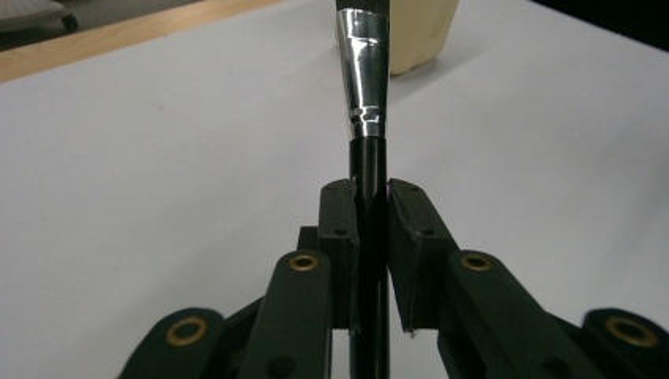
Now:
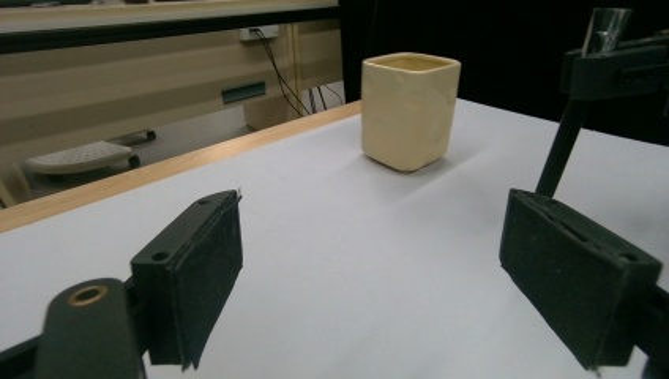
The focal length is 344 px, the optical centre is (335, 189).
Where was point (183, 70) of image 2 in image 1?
out of view
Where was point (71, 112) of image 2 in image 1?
out of view
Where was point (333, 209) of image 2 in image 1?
[293, 122]
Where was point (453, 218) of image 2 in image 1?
[439, 144]
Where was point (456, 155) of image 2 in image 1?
[453, 56]
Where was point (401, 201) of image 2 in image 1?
hidden
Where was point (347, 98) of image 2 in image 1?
out of view
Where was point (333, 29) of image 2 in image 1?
out of view
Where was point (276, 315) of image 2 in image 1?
[210, 269]
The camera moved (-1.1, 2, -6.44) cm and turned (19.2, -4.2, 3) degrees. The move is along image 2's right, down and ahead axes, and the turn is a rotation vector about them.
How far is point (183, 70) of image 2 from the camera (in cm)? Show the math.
Match in image 1: out of view, so can't triangulate
Depth ≈ 130.2 cm
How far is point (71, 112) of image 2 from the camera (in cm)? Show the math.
Match in image 1: out of view, so can't triangulate
Depth ≈ 113.8 cm
